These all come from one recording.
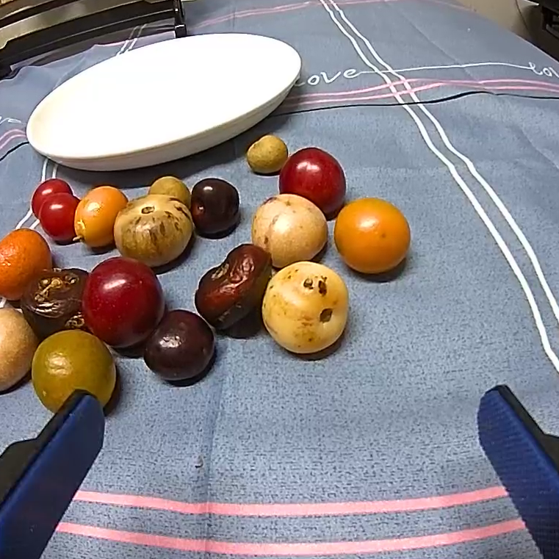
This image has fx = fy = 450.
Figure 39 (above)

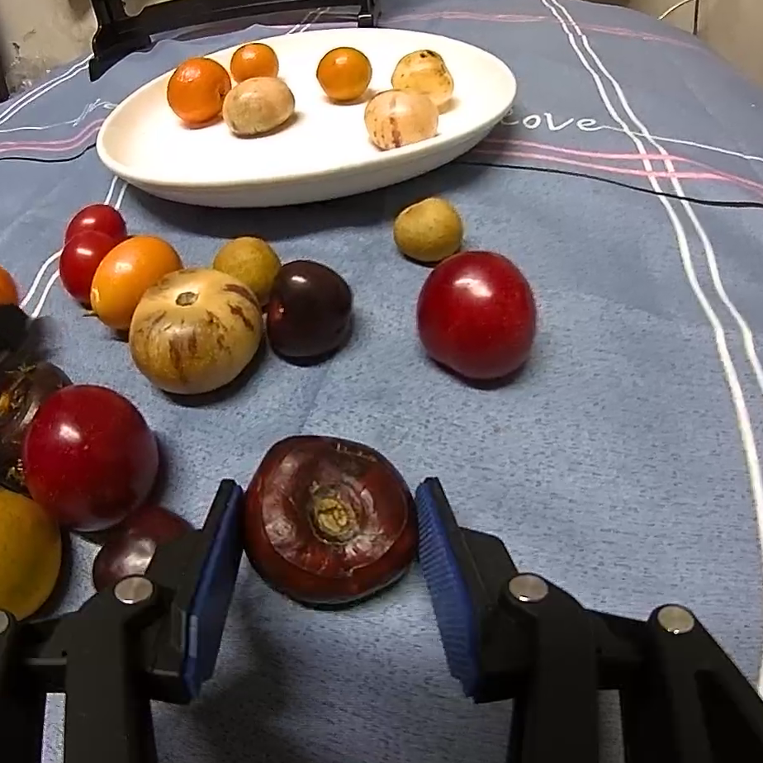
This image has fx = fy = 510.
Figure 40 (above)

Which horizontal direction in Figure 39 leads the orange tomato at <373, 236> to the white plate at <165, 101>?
left

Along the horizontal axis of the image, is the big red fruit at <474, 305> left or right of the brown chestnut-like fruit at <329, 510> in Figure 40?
right

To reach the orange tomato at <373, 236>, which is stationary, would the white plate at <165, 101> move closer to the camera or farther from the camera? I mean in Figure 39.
closer

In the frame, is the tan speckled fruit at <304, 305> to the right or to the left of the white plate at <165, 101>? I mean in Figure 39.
right

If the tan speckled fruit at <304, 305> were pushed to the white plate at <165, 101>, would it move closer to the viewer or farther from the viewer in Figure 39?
farther

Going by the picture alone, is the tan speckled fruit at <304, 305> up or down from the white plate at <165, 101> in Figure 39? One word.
down

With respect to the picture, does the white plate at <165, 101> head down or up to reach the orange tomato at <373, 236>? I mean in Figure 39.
down

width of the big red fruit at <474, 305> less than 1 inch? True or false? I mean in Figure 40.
false

